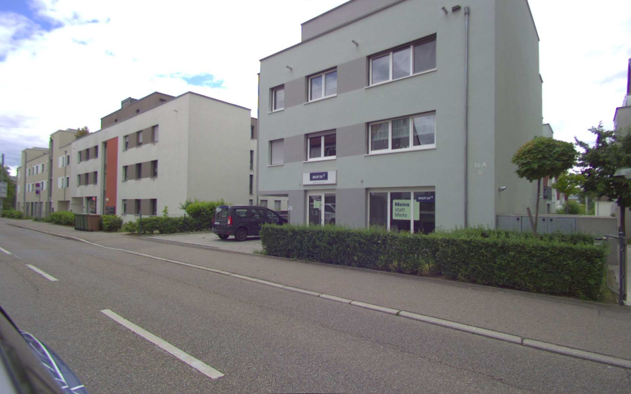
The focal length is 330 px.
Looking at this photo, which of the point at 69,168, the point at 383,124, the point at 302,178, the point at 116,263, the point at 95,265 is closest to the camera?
the point at 95,265

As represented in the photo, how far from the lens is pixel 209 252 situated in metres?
11.3

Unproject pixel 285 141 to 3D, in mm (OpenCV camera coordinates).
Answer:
(-1250, -2697, 16522)

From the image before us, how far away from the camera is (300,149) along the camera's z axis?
1587 cm

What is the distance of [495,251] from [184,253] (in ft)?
30.7

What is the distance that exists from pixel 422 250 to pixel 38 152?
7991 centimetres

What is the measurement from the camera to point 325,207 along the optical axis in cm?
1512

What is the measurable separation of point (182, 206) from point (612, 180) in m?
23.0

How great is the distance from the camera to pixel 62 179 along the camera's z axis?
149ft

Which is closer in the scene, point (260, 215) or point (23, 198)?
point (260, 215)

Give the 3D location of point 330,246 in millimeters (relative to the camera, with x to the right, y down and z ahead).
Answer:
(520, 1311, 8672)

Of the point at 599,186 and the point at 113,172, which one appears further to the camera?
the point at 113,172

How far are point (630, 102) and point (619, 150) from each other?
8206mm

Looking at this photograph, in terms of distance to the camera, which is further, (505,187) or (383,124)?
(383,124)

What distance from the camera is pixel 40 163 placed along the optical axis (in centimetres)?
5452

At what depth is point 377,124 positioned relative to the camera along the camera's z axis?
44.6 ft

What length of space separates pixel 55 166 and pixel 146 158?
1233 inches

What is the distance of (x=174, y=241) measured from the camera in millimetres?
14909

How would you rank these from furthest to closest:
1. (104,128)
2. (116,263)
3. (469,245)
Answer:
(104,128)
(116,263)
(469,245)

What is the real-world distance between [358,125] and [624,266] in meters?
9.77

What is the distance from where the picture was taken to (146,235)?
17.0 m

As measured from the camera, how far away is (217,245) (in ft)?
42.9

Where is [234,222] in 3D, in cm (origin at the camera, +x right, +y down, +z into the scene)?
(-334, 113, 1447)
